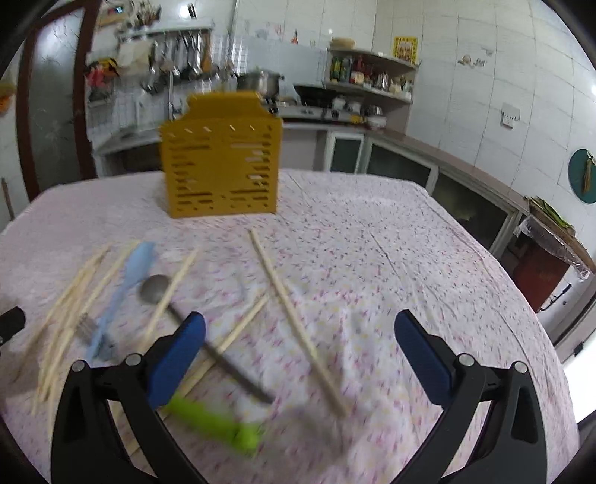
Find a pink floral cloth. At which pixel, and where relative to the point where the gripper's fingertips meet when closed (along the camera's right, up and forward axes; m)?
(410, 261), offset (0.136, 0.016, 0.129)

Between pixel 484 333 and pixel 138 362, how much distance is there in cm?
28.2

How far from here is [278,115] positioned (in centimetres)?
104.3

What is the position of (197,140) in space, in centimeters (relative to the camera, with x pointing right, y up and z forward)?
(-12.1, 12.5, 23.6)

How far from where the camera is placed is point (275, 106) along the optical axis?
1.02 m

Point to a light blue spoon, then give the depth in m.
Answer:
(127,286), 0.178 m

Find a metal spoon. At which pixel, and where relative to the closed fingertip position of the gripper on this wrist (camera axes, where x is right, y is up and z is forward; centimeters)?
(154, 288), offset (-13.8, -0.6, 5.5)

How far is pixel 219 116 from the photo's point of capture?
0.935 feet

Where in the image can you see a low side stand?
(551, 242)

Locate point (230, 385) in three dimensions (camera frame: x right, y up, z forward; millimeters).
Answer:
(-47, -96, 130)

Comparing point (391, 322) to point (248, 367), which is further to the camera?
point (391, 322)

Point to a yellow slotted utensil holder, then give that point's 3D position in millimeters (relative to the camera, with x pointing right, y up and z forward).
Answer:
(221,164), at (-96, 99, 262)

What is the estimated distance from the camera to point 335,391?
13.4cm

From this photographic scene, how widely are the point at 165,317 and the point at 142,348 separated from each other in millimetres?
35

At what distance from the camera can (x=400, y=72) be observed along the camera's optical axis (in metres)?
1.38

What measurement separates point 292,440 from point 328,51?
2148mm

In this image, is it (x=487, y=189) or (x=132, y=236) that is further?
(x=487, y=189)

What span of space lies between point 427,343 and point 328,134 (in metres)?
1.33

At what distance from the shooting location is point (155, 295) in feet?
0.59

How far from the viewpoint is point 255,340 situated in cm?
16.2

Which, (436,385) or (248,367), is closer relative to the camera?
(436,385)

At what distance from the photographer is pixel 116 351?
0.13m

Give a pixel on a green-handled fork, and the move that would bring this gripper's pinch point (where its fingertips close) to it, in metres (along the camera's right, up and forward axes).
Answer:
(216, 420), offset (-0.049, -0.067, -0.031)
